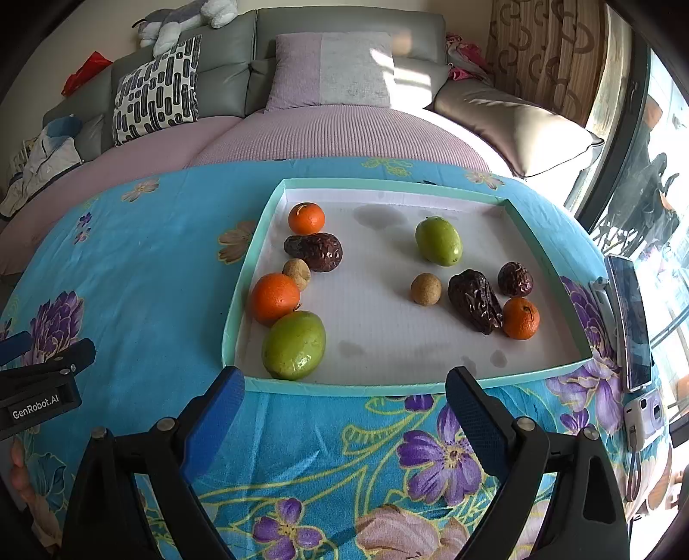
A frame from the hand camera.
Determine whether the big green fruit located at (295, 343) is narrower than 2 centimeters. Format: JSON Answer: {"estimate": false}
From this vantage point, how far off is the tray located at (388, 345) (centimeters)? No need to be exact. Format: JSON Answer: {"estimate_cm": 19}
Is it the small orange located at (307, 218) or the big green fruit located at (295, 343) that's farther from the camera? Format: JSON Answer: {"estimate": "small orange"}
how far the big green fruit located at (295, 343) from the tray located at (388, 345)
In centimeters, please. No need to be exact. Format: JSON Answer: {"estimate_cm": 7}
